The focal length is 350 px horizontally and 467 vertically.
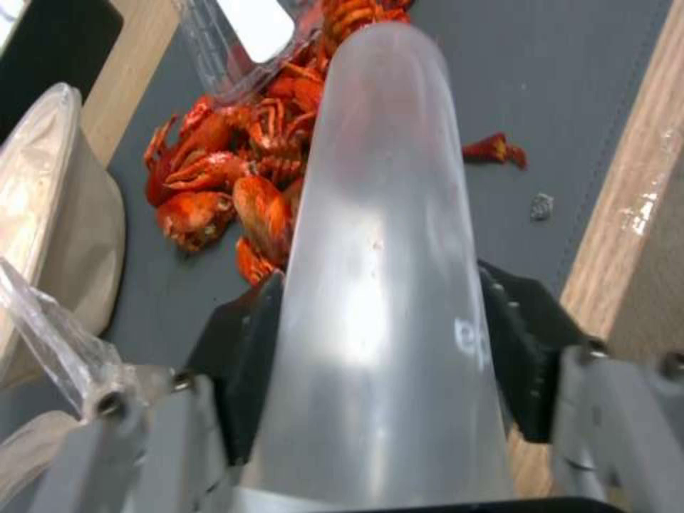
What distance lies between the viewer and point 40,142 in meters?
0.297

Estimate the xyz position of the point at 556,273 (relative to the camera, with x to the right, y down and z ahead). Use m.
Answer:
(0.084, 0.004, 0.134)

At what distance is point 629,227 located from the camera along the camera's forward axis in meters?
0.126

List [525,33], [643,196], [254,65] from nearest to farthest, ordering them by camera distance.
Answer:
[643,196], [525,33], [254,65]

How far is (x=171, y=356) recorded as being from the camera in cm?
23.0

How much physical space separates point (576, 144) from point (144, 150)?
0.341 metres

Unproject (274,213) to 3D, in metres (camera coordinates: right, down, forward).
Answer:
(-0.037, -0.020, 0.196)

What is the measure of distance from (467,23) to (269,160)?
0.123 meters

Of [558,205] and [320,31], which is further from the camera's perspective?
[320,31]

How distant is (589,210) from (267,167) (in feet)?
0.525

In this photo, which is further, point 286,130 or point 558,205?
point 286,130

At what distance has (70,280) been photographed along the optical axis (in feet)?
0.815

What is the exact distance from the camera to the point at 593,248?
0.130 meters

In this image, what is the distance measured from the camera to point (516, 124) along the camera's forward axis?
15.8 centimetres

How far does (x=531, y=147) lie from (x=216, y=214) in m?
0.182

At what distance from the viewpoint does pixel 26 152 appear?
0.300 meters

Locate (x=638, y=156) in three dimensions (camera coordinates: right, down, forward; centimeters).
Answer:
(11.4, -3.0, 13.1)

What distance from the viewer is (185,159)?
0.239 m

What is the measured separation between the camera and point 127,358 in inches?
10.03

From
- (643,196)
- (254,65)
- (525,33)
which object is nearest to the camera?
(643,196)

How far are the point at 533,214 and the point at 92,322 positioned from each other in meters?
0.297

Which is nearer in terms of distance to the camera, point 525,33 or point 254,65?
point 525,33

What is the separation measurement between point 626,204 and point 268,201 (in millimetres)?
164
